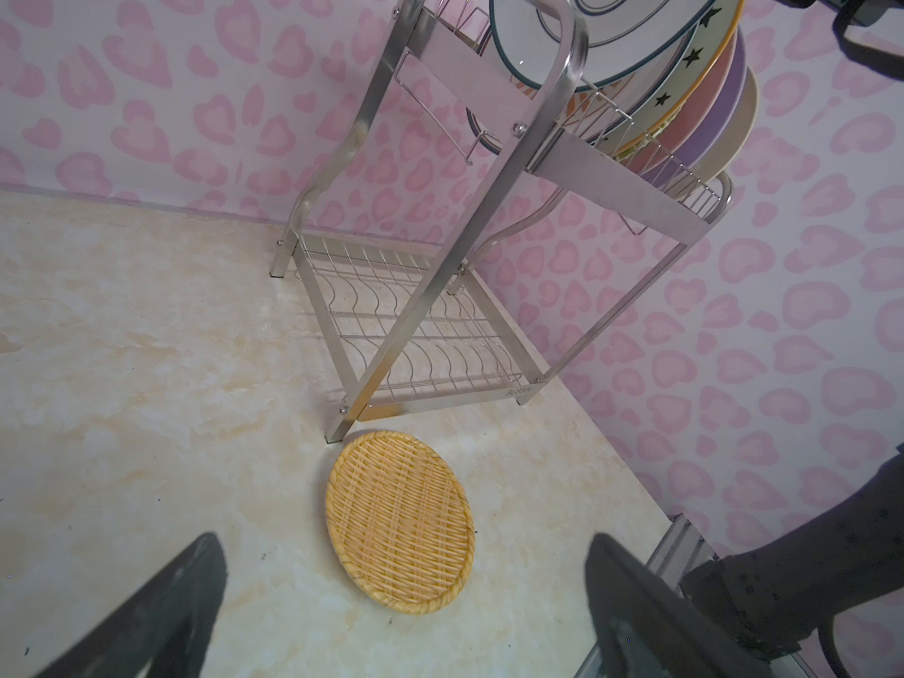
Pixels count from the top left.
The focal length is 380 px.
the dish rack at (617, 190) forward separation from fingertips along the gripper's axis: 274 millimeters
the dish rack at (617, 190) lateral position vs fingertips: 181 millimeters to the right
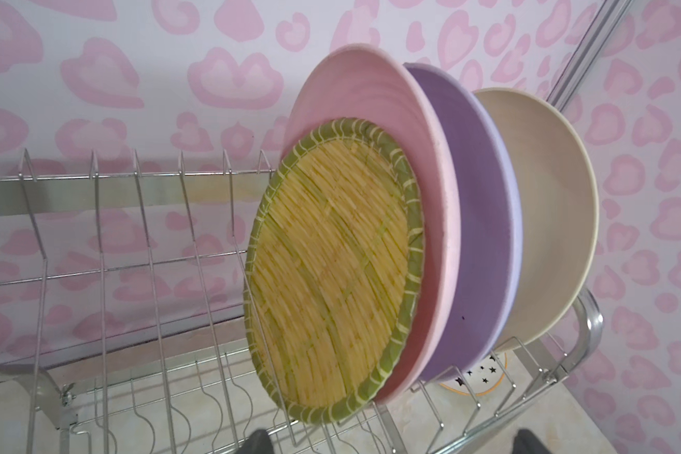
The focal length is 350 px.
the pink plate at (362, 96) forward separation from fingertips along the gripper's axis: 142 millimeters
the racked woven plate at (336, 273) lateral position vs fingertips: 33 millimeters to the left
